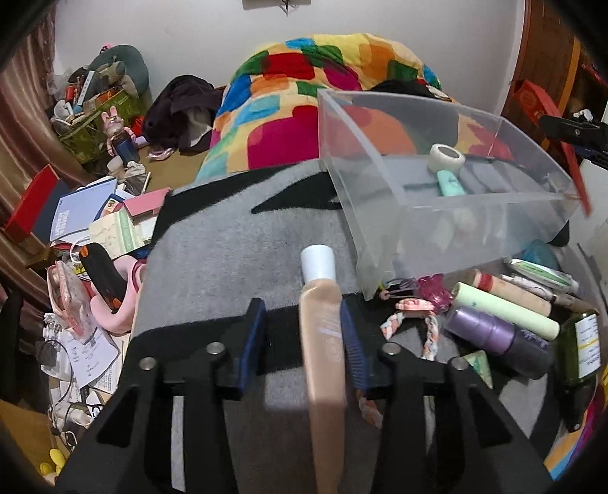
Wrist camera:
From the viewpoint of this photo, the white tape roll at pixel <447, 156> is 19.1 cm away.
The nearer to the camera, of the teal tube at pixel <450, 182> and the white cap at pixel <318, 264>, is the white cap.
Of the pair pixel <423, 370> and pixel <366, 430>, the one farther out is pixel <366, 430>.
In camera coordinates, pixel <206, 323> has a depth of 12.1 cm.
